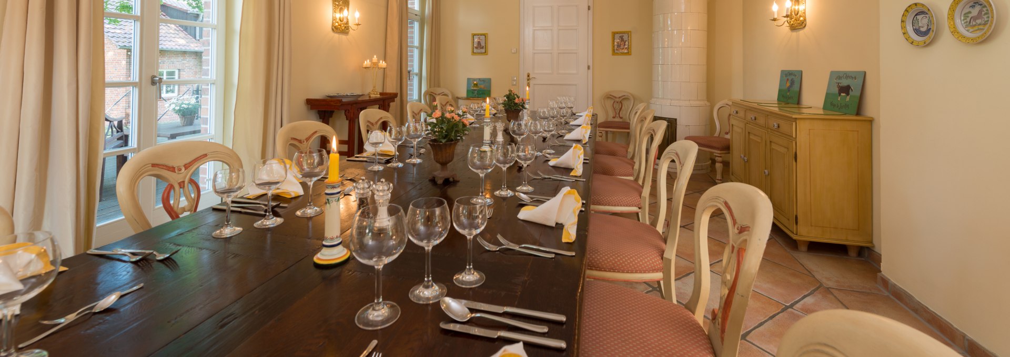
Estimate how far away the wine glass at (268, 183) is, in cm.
149.4
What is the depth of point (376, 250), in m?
0.875
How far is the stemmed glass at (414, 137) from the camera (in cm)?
237.5
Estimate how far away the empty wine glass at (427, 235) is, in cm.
97.9
